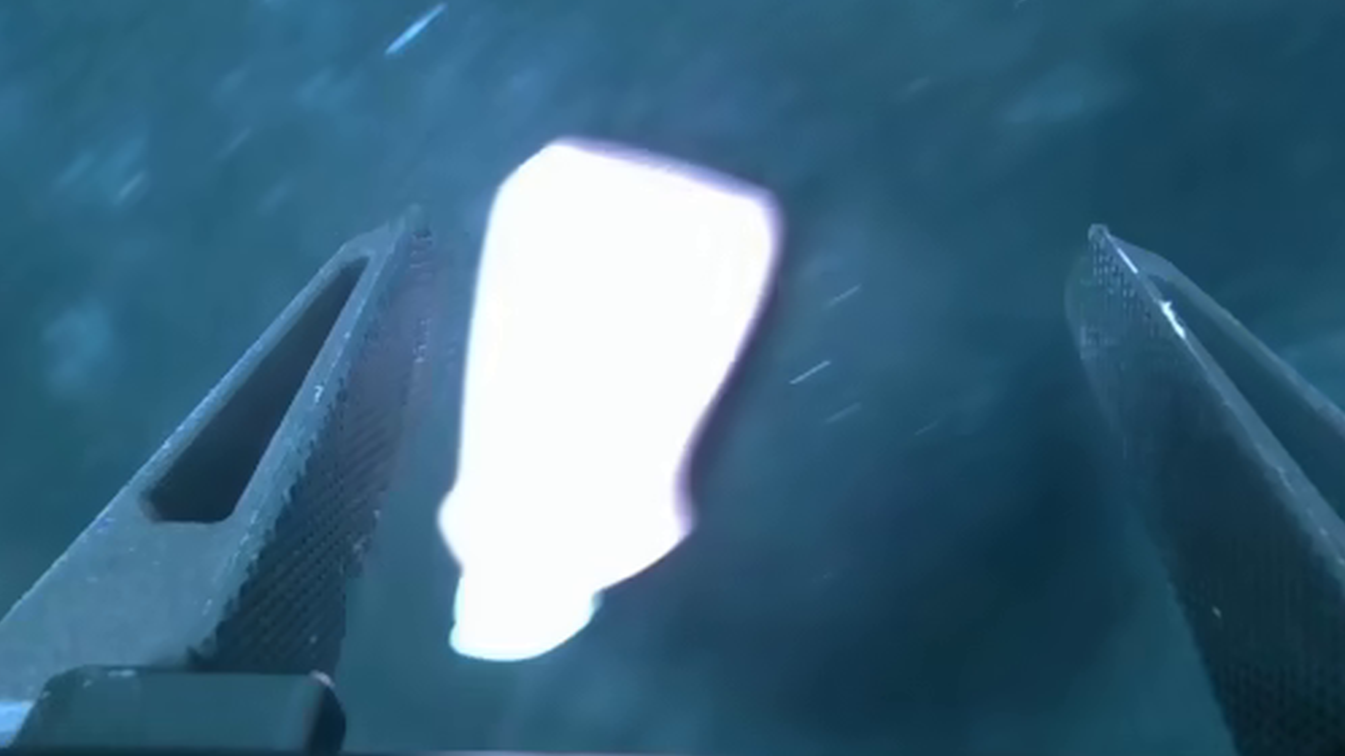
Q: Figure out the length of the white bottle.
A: 123mm.
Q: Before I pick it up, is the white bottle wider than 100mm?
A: No.
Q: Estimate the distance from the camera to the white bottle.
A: 177mm.
